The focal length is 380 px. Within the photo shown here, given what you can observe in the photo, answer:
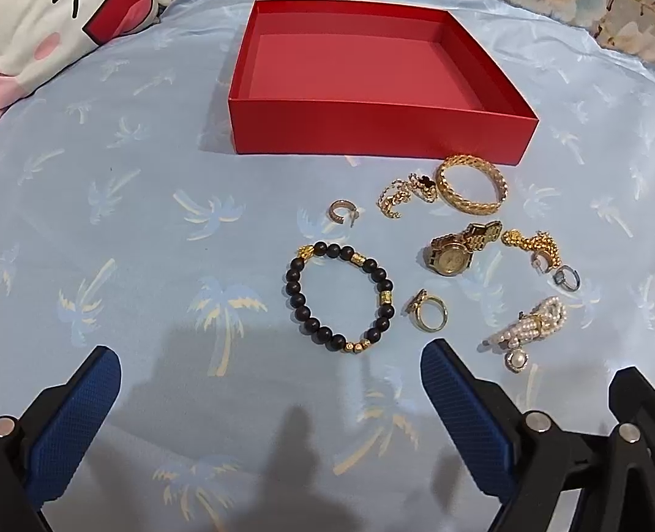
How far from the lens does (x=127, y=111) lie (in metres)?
0.299

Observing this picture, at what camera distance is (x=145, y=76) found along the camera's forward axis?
0.335 m

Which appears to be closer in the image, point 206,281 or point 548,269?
point 206,281

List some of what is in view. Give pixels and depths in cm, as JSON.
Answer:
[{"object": "light-blue sheet", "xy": [23, 231], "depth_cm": 21.2}]

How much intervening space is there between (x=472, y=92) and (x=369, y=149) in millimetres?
172

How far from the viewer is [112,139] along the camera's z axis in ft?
0.897

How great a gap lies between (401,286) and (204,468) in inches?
5.68

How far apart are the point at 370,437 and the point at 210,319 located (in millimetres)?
104

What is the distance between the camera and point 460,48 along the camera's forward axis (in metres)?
0.363

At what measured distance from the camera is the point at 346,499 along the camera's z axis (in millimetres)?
152

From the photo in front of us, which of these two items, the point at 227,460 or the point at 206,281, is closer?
the point at 227,460

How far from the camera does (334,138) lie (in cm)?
26.3

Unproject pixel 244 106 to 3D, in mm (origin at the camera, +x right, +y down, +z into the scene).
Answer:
(-54, -108, 234)

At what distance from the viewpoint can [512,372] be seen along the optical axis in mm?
191

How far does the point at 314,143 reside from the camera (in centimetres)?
26.6

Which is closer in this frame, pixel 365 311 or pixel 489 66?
pixel 365 311

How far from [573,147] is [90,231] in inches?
17.50

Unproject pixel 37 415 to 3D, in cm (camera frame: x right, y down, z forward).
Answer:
(-6.4, 3.7, 6.2)
